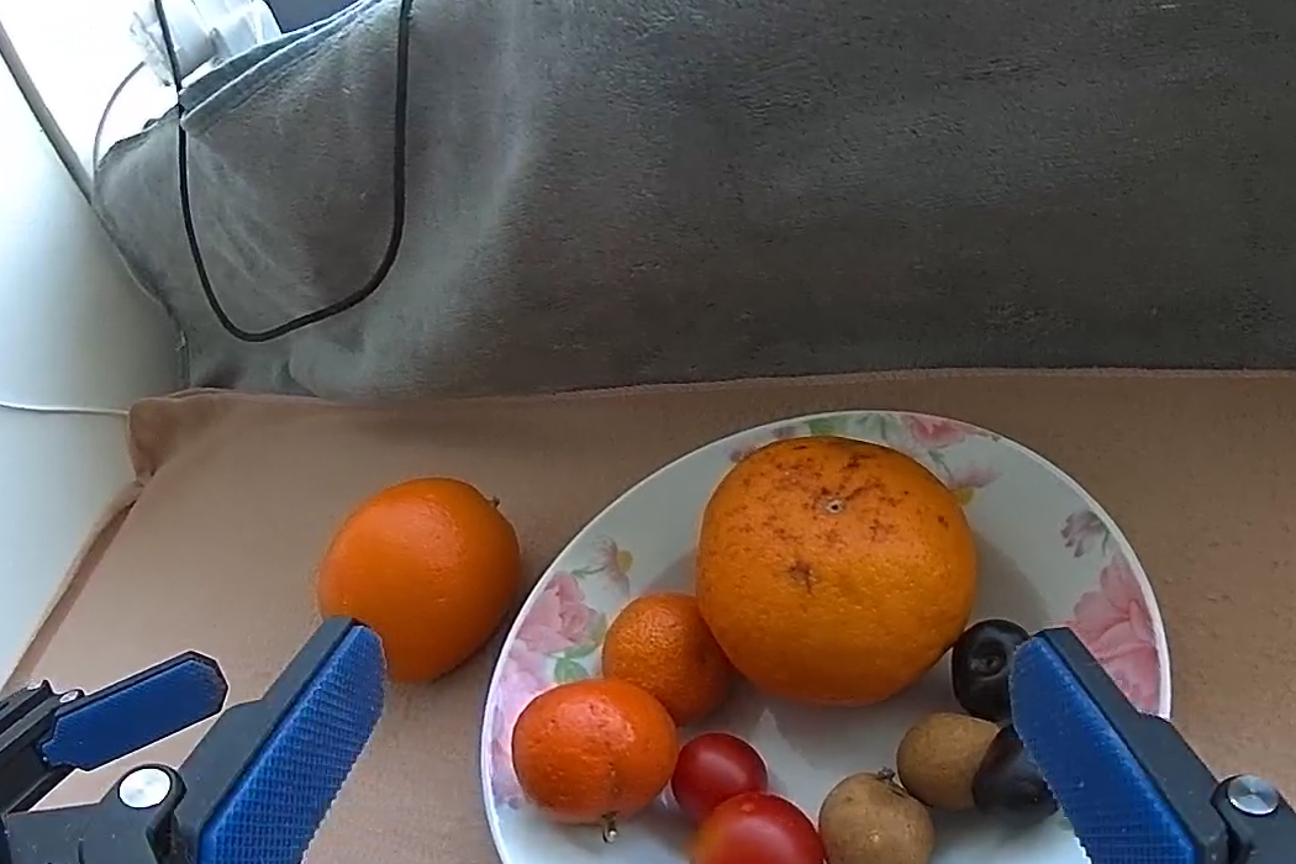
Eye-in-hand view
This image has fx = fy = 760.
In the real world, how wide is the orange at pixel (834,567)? 6.8 cm
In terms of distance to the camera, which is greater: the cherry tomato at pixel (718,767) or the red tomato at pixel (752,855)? the cherry tomato
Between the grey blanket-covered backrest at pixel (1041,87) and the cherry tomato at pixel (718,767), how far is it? 19.0 cm
